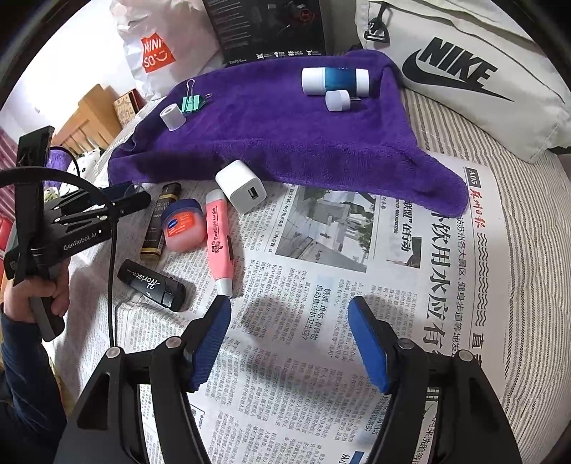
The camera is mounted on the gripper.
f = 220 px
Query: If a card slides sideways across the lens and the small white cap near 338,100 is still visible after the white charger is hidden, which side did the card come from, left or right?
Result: left
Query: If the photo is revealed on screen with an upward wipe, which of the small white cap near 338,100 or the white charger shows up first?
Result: the white charger
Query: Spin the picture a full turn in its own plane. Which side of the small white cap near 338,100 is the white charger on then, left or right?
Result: left
